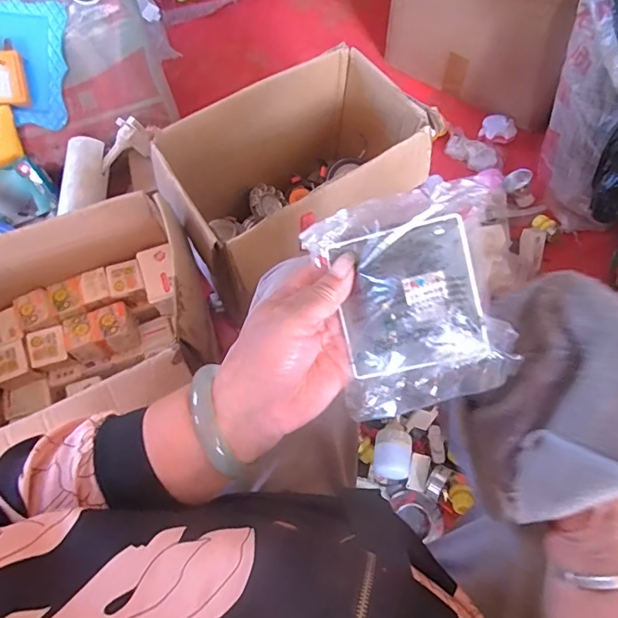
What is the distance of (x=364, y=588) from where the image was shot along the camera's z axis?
233 mm

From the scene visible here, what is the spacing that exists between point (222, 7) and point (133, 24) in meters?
0.44

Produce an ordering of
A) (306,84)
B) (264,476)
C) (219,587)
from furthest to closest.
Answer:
(306,84)
(264,476)
(219,587)

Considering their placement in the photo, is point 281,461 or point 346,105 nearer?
point 281,461

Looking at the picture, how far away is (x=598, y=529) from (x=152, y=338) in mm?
643

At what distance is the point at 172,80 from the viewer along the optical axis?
3.654 feet

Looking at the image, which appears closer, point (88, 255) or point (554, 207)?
point (88, 255)

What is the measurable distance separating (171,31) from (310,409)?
1254 millimetres

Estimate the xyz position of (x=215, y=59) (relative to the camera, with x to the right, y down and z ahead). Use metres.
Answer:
(-0.236, -0.633, 1.207)

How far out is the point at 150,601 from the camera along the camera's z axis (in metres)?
0.21

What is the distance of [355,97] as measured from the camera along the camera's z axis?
0.85 m

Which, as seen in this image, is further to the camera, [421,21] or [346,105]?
[421,21]

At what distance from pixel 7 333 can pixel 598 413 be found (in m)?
0.76

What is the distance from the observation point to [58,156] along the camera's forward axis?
0.94 metres

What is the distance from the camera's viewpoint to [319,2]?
50.82 inches

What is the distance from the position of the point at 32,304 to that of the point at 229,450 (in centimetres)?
57.4

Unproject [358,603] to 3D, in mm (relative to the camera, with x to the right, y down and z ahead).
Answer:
(24, 139, 226)

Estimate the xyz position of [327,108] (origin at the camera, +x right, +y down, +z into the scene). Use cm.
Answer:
(3.4, -35.6, 84.7)

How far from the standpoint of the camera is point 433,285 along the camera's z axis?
269mm

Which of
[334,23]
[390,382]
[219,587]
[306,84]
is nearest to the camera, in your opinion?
[219,587]

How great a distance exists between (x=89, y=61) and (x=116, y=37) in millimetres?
69

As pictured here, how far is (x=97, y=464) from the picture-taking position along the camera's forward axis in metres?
0.28

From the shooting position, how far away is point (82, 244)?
2.188ft
